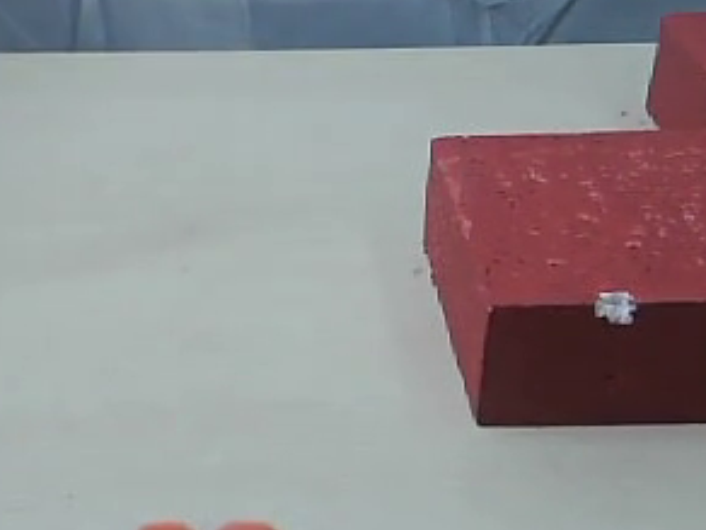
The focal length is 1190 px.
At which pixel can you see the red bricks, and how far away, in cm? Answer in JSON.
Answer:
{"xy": [678, 221], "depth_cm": 42.8}

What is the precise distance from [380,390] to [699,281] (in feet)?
0.356

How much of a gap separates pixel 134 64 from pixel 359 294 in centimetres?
26.0

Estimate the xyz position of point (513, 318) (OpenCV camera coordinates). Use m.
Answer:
(0.050, 0.017, 0.384)

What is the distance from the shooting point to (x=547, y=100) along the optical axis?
0.629 metres

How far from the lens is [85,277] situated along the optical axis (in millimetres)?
474

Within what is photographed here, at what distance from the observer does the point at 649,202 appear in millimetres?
439

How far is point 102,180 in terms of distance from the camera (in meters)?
0.546

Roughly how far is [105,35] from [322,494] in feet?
1.359

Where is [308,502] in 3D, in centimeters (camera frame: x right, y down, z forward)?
(-1.4, 7.4, 37.1)

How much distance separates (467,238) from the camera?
41.5 cm

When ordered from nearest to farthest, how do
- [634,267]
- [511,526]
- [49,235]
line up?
[511,526]
[634,267]
[49,235]

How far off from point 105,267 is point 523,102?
25.2 cm

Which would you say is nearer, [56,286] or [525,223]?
[525,223]

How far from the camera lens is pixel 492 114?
0.614 m

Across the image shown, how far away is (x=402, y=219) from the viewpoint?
20.55 inches

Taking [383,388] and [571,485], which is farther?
[383,388]

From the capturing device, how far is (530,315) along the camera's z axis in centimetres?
38.4
